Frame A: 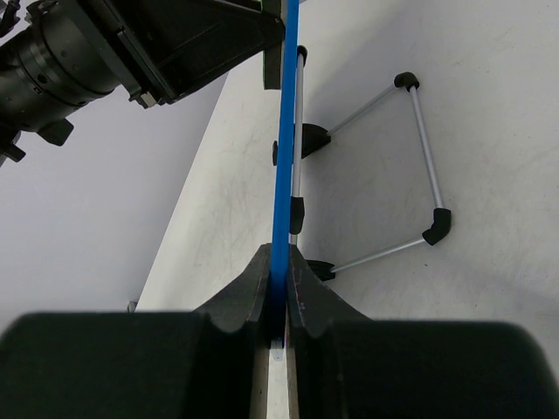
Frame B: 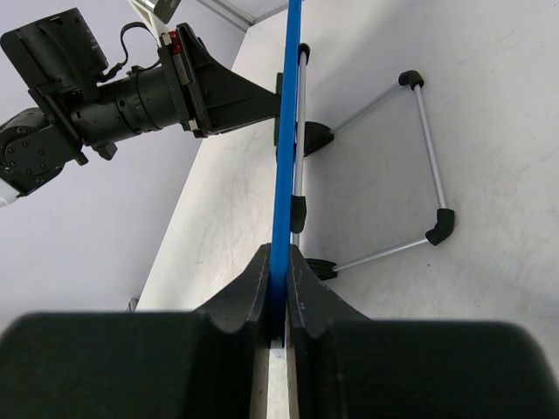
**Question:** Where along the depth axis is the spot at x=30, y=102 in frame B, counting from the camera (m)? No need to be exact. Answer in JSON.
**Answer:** {"estimate_m": 0.64}

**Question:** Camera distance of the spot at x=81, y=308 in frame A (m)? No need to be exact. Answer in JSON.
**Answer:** {"estimate_m": 0.80}

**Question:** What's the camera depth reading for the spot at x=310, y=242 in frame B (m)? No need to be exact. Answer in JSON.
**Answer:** {"estimate_m": 0.34}

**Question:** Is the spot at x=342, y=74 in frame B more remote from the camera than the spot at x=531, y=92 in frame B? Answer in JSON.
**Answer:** {"estimate": true}

